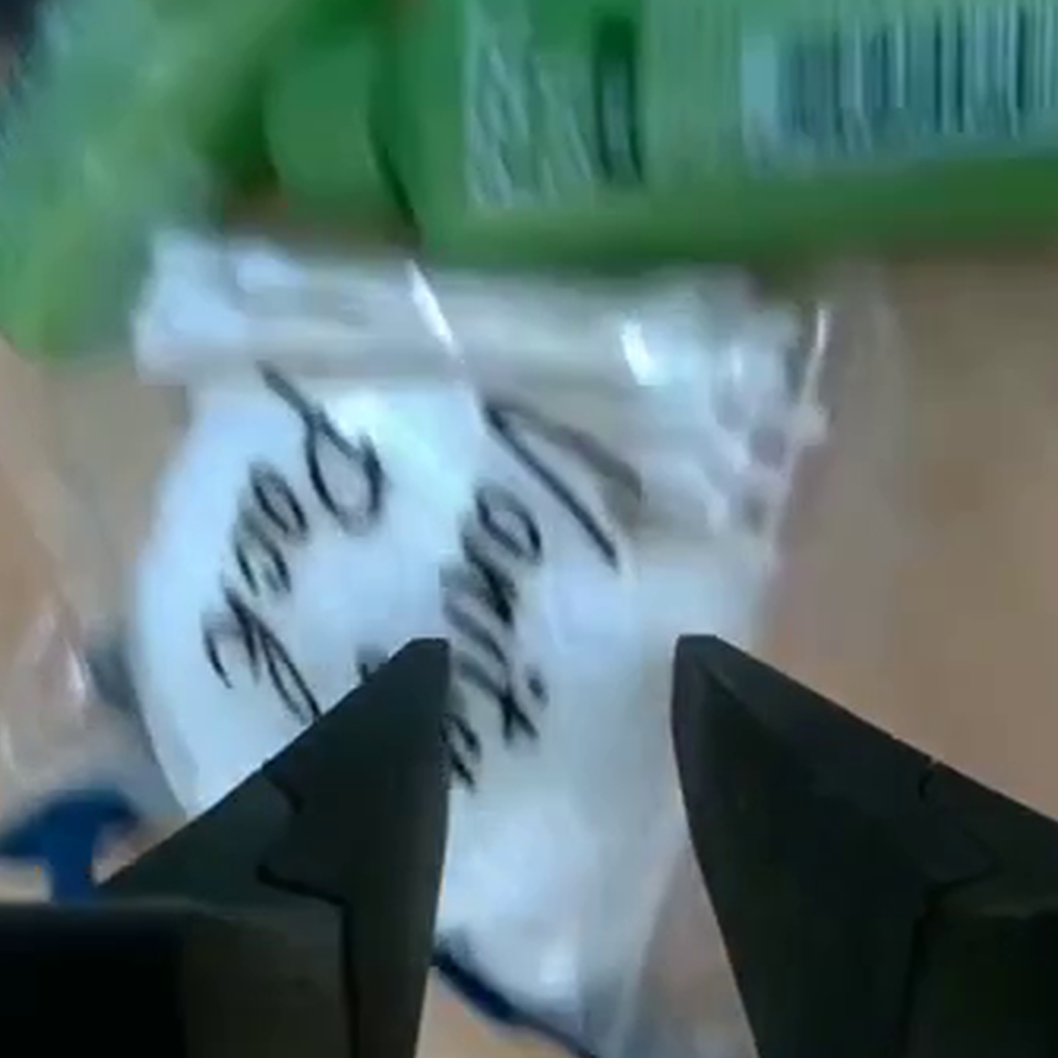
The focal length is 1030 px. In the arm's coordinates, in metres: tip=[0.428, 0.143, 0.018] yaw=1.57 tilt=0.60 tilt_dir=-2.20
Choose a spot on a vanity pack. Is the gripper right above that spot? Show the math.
Vanity pack: pixel (541, 784)
Spot straight below the gripper: (587, 692)
Gap right in the picture ~ -0.005 m
Gap up in the picture ~ -0.011 m
Picture right, in the arm's axes = (cos(yaw), sin(yaw)) = (cos(1.57), sin(1.57)) = (0.001, 1.000)
Picture up, in the arm's axes = (-sin(yaw), cos(yaw)) = (-1.000, 0.001)
Move = gap right * picture right + gap up * picture up = -0.005 * (0.001, 1.000) + (-0.011) * (-1.000, 0.001) = (0.011, -0.005) m
New position = tip + move = (0.428, 0.143) + (0.011, -0.005) = (0.439, 0.138) m
Length of the move = sqrt(0.011**2 + (-0.005)**2) = 0.012 m
Lined up (within 0.02 m)? 0.012 < 0.02, so yes
